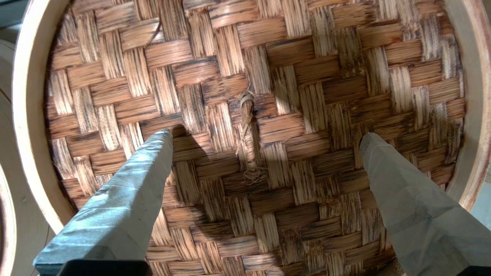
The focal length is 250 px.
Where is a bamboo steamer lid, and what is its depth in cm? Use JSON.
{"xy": [270, 78], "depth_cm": 13.9}
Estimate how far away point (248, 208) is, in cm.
15.3
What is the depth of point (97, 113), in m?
0.148
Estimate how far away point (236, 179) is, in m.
0.150
